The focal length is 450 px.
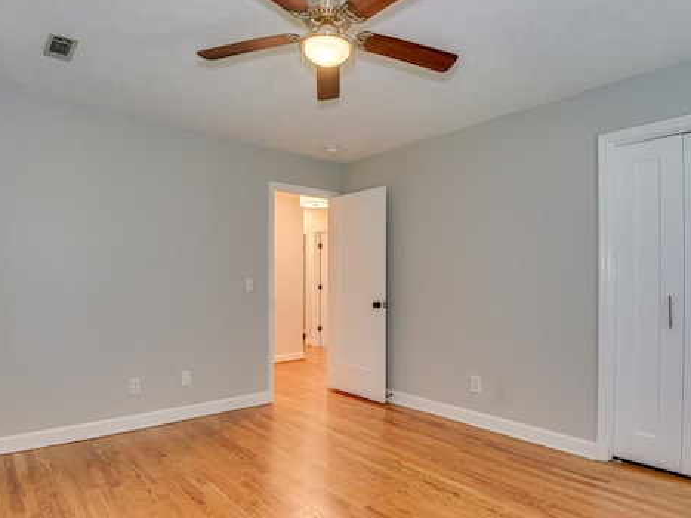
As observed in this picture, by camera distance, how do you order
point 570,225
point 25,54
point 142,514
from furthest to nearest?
1. point 570,225
2. point 25,54
3. point 142,514

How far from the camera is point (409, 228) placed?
14.1 feet

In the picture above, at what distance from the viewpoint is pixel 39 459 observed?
2922 mm

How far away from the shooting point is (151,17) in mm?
2259

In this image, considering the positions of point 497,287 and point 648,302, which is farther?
point 497,287

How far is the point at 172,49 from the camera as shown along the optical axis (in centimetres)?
258

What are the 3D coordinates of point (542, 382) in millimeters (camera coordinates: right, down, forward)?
(1449, 912, 3245)

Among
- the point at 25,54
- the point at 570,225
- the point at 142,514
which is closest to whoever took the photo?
the point at 142,514

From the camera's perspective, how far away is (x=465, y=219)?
3.82m

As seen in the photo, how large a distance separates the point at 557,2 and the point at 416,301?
2.63m

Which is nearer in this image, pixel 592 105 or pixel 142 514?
pixel 142 514

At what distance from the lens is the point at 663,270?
110 inches

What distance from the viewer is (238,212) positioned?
4203 mm

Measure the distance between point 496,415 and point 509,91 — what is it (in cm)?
242

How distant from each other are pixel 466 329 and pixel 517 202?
1.11 metres

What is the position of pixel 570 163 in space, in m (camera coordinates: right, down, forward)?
(1.59, -0.67, 3.19)

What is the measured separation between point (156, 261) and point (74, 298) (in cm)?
65

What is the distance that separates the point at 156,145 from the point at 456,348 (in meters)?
3.05

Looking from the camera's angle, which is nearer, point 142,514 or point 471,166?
point 142,514

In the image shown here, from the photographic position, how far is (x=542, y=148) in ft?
11.0

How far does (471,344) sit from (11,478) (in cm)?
330

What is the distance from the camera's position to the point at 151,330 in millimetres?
3659

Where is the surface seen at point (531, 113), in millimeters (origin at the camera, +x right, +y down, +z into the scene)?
(1403, -1090, 3403)
